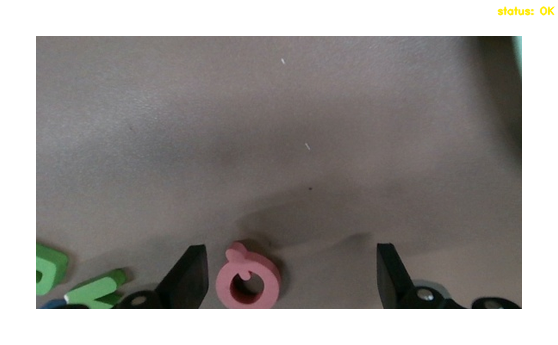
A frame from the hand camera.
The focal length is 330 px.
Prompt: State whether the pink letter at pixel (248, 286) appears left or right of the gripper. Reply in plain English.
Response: From what I can see, left.

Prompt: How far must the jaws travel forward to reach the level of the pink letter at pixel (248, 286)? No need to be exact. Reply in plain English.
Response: Something like 1 centimetre.

